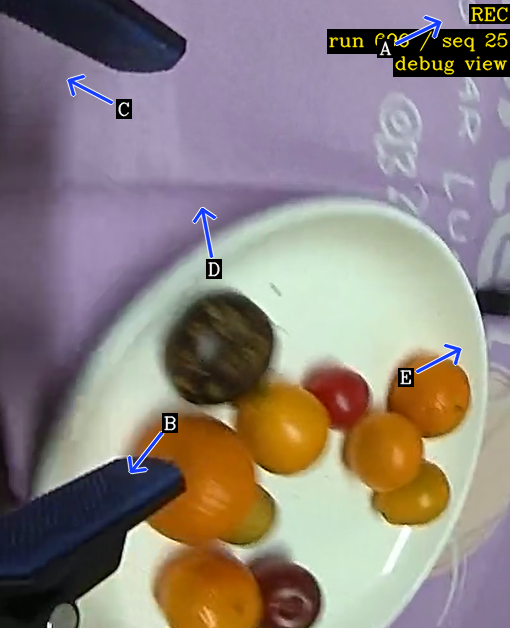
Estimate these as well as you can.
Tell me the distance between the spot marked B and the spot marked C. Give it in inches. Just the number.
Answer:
4.9
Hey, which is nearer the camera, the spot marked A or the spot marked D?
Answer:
spot marked D
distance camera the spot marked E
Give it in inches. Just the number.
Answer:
11.5
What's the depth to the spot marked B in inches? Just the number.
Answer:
4.4
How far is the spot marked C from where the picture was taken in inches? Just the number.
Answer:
6.6
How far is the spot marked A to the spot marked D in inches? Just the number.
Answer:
6.7
